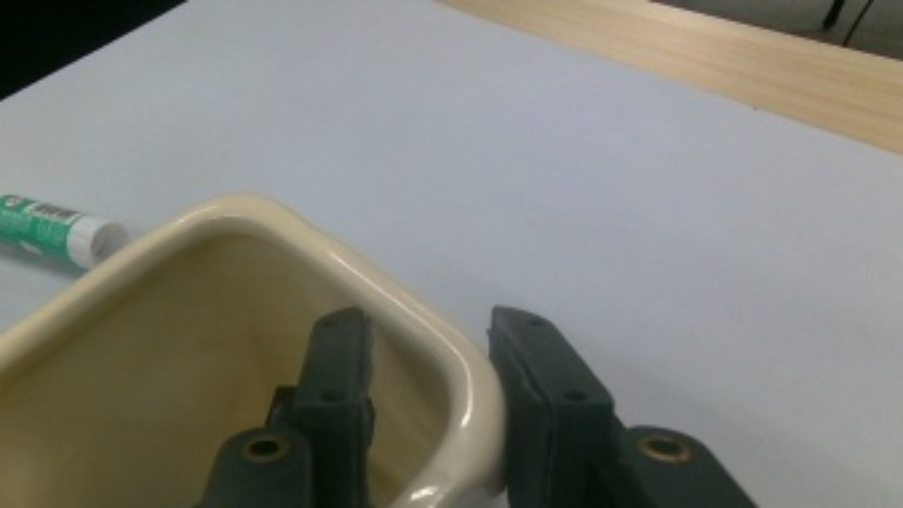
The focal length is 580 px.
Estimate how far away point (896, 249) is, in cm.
20.4
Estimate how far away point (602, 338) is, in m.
0.204
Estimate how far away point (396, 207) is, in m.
0.263
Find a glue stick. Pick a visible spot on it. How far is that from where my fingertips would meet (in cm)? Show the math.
Where the fingertips would meet: pixel (421, 364), depth ~ 11.2 cm
Glue stick: pixel (20, 220), depth ~ 27.1 cm
Ahead = object depth - fingertip depth = 27.1 - 11.2 = 15.9 cm
Right of the fingertips ~ -17.5 cm
Down from the fingertips ~ -5.6 cm
Straight-line distance = sqrt(ahead**2 + right**2 + down**2) = sqrt(15.9**2 + (-17.5)**2 + (-5.6)**2) = 24.3 cm
